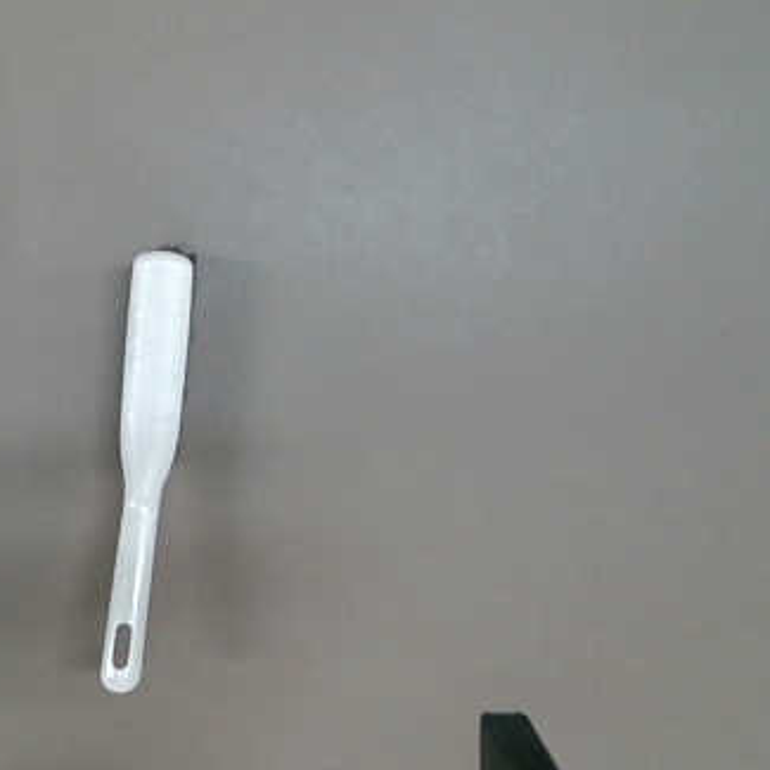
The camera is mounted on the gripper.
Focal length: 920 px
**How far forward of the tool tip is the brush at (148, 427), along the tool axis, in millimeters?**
About 427 millimeters

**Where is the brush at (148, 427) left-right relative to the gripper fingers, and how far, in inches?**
2.5 inches to the left

